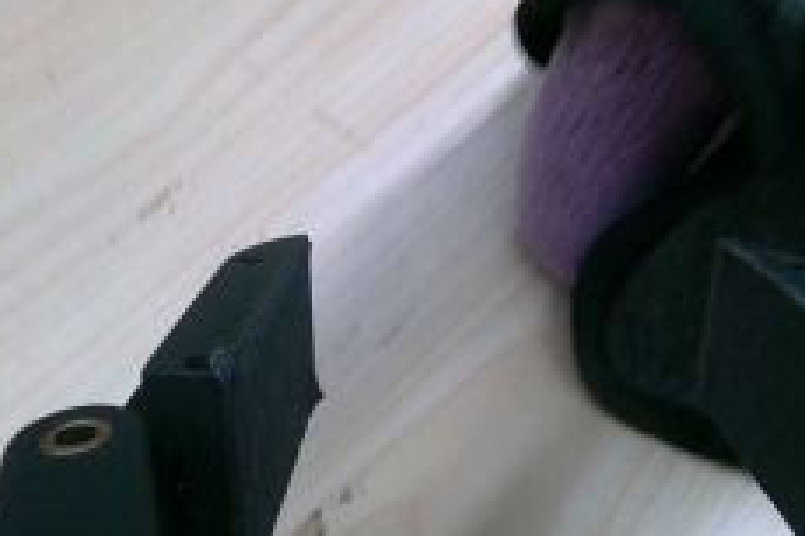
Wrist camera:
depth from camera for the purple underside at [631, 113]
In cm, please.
15.2 centimetres or so.
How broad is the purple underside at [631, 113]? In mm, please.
33 millimetres, roughly.
